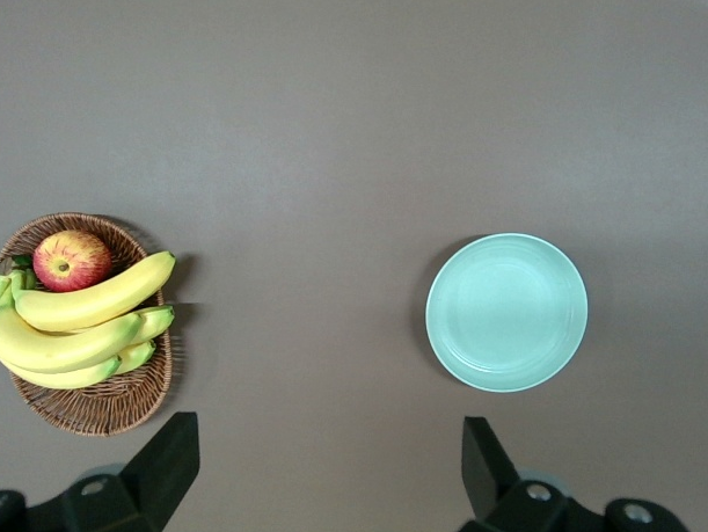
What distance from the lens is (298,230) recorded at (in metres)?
0.556

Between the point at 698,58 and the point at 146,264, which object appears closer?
the point at 146,264

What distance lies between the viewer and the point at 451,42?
528 millimetres

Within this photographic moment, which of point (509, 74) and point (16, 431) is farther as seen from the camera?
point (16, 431)

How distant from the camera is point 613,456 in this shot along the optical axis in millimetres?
586

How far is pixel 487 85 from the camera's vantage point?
534 mm

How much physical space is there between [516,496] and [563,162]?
0.525 meters

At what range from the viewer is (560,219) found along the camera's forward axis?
1.814ft

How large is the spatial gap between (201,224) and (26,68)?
270 millimetres

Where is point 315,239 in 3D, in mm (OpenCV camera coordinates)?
(-47, -33, 557)

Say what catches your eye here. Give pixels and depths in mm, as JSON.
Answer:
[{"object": "apple", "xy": [68, 259], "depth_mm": 491}, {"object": "plate", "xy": [506, 311], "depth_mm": 562}]

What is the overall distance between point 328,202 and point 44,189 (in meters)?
0.348

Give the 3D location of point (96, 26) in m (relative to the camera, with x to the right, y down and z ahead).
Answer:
(-0.301, -0.280, 0.527)

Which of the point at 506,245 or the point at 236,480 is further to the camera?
the point at 236,480

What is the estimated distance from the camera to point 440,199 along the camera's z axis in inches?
21.69

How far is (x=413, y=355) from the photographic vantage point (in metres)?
0.574

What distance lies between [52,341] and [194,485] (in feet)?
0.884

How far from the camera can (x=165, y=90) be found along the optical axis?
536 millimetres
